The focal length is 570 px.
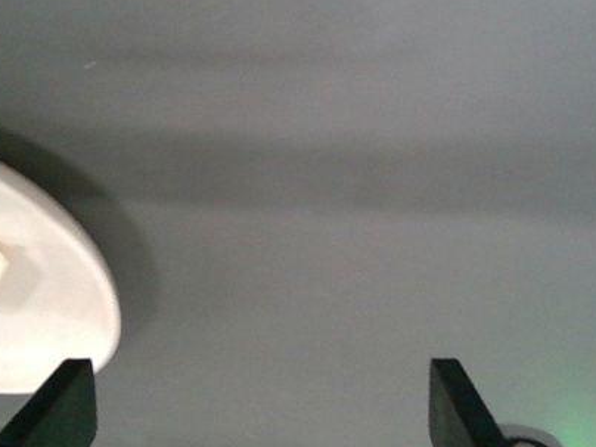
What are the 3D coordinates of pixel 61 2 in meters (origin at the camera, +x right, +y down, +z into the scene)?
(-0.087, -0.081, 0.202)

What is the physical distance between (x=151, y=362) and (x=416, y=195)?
7.98 inches

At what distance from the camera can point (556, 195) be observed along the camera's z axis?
251 millimetres

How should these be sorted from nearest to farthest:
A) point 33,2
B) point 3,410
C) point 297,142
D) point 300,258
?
point 33,2
point 297,142
point 300,258
point 3,410

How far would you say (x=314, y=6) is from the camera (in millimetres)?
198

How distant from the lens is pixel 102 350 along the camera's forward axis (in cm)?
31.0

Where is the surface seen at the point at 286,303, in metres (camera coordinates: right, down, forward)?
(-0.006, 0.043, 0.313)

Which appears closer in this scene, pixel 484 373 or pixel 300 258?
pixel 300 258

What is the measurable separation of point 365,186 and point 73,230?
0.443ft

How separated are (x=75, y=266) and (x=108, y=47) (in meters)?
0.12

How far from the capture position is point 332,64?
0.700ft

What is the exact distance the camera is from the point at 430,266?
0.29 meters

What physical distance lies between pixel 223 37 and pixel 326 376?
226 mm

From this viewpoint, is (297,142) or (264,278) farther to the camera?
(264,278)

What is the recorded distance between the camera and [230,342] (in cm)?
34.0

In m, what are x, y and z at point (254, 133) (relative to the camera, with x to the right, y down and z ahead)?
(-0.018, -0.038, 0.238)

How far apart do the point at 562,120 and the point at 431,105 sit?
0.173 ft

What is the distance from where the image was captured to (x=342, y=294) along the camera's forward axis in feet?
1.00

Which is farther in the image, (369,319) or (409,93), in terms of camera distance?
(369,319)

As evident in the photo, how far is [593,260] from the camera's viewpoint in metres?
0.28

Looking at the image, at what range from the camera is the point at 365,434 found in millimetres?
403

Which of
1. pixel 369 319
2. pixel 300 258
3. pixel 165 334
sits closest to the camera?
pixel 300 258

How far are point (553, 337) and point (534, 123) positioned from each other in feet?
0.47
